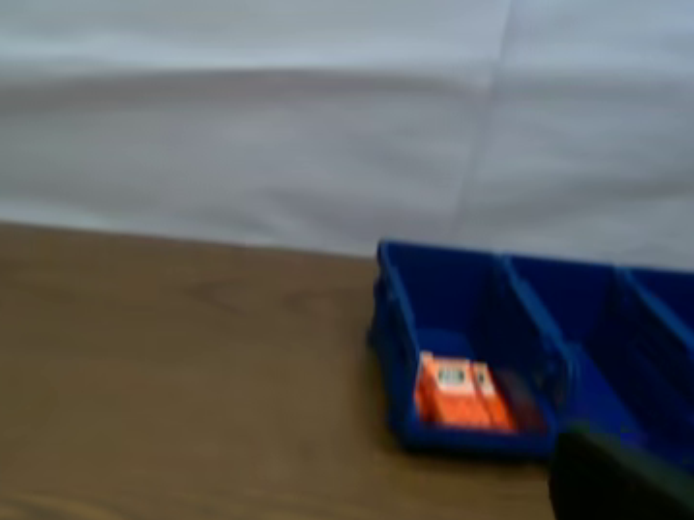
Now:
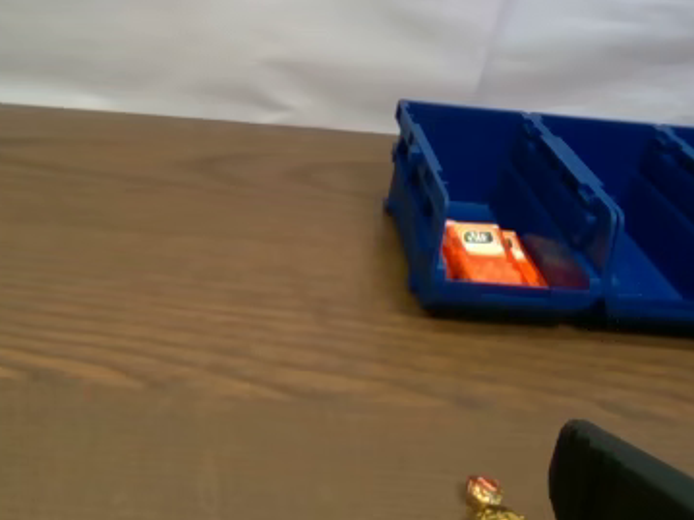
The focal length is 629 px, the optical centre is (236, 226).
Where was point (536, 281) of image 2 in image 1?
[504, 420]
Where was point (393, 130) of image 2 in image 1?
[375, 263]
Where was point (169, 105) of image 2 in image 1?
[167, 227]
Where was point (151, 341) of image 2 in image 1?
[145, 479]
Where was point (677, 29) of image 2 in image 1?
[635, 170]
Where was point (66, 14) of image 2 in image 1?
[75, 144]
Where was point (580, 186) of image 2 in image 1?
[541, 335]
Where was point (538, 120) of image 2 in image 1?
[507, 262]
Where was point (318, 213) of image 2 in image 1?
[304, 342]
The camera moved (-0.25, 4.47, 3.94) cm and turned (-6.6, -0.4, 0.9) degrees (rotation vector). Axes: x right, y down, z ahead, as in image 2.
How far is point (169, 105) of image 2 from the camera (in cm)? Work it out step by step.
In image 1: (167, 227)
Lens distortion: small
Without the rotation = (167, 227) rotated by (6.6, 0.4, -0.9) degrees = (170, 155)
Shift in y = 155 - 105 = 50 px
Pixels from centre = 155 - 226 = -71 px
Depth = (focal length · move down - pixels from centre · move ahead) / shift = (629 · 4.47 - (-71) · 3.94) / 50 = (2811.63 - (-279.74)) / 50 = 3091.37 / 50 = 61.8 cm
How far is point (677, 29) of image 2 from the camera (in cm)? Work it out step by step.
In image 1: (635, 170)
Lens distortion: small
Without the rotation = (635, 170) rotated by (6.6, 0.4, -0.9) degrees = (647, 89)
Shift in y = 89 - 29 = 60 px
Pixels from centre = 89 - 226 = -137 px
Depth = (focal length · move down - pixels from centre · move ahead) / shift = (629 · 4.47 - (-137) · 3.94) / 60 = (2811.63 - (-539.78)) / 60 = 3351.41 / 60 = 55.9 cm
